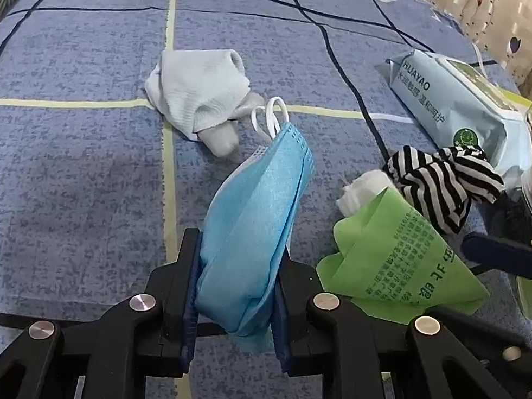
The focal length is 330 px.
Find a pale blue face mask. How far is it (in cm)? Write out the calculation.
Position in the image: (250, 217)
Edges: (209, 208), (291, 230)
Size in pixels = √((291 − 209)² + (230 − 208)²) = 85 px
Actual size ≈ 2.8 cm
Distance from the camera = focal length × actual size ÷ size in pixels = 330 × 2.8 ÷ 85 = 10.9 cm
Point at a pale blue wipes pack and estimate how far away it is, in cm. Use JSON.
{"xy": [461, 109], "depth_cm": 23.9}
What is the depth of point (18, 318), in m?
0.126
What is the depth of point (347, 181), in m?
0.223
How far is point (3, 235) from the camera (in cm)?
15.0
